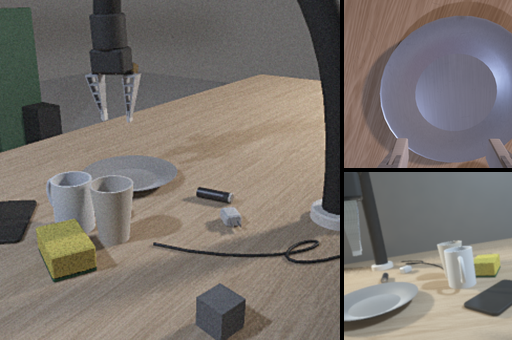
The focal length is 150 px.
(1) What's the depth of the spot at pixel (448, 23) in this frame, in inches? Just the number.
Solution: 7.0
(2) What distance is the plate near (457, 88) from the camera at, in inches? Just the number.
Solution: 8.5
(3) From the camera, how far is the spot at pixel (354, 129), in inches? Just the number.
Solution: 9.4
(4) Range to the spot at pixel (486, 14), in inches? Just the number.
Solution: 7.6
(5) Range to the spot at pixel (458, 110), in inches? Just the number.
Solution: 8.9
(6) Estimate the true distance between the spot at pixel (448, 23) and the plate near (457, 88). Use inches. Just the number.
Solution: 3.4
